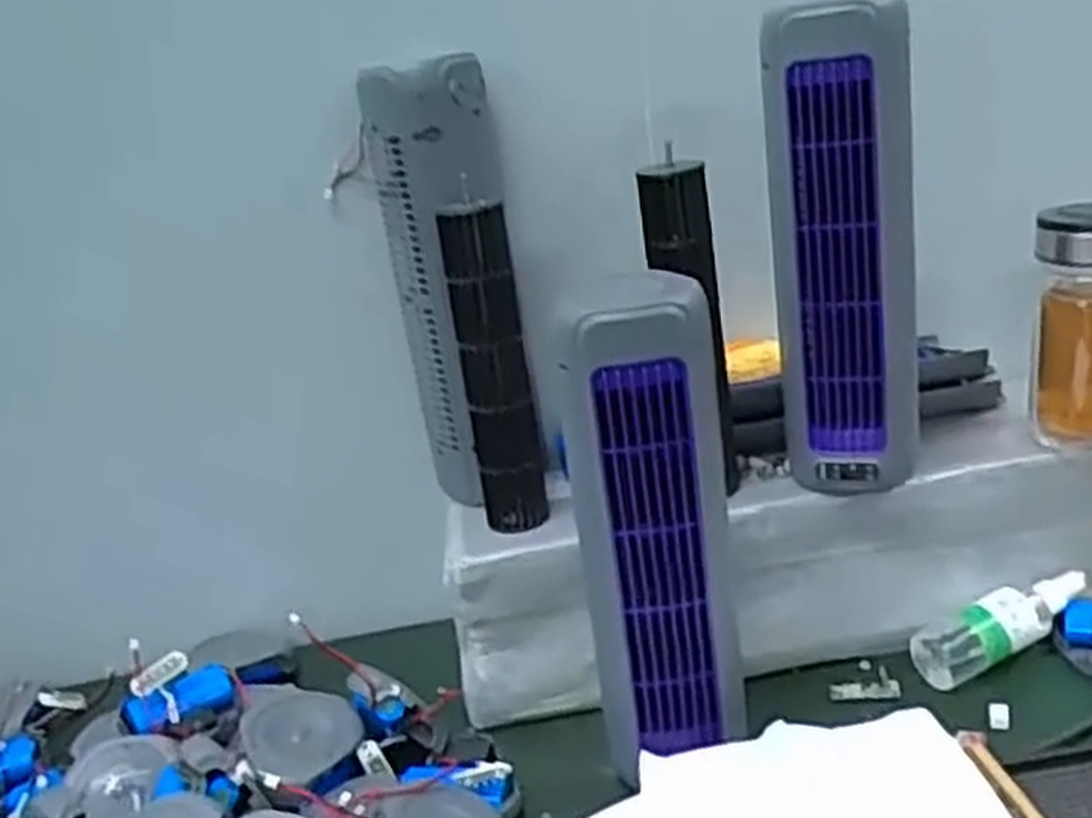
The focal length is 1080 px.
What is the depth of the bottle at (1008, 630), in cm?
71.6
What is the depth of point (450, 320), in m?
0.690
